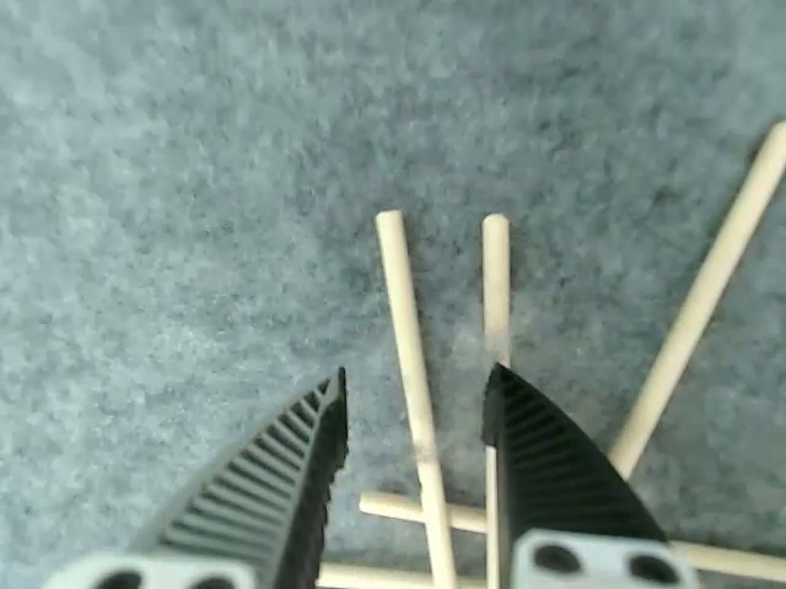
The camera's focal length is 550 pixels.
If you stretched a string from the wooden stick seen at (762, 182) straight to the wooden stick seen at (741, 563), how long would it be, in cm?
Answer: 9.9 centimetres.
